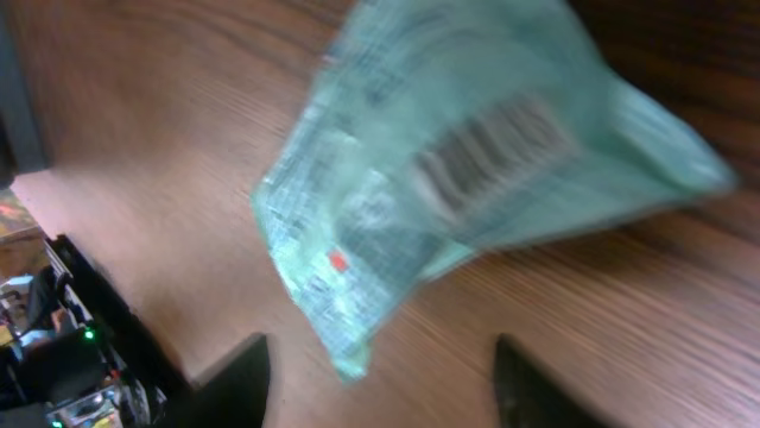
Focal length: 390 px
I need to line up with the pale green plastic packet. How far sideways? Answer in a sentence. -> Lining my fingers up with the pale green plastic packet takes a sideways move of 2.2 centimetres to the right.
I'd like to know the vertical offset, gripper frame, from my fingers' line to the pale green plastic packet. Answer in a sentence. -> In the wrist view, the vertical jog that puts the tool tip in line with the pale green plastic packet is 6.4 centimetres up.
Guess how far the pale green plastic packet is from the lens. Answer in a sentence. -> By my estimate, the pale green plastic packet is 6.6 centimetres from the camera.
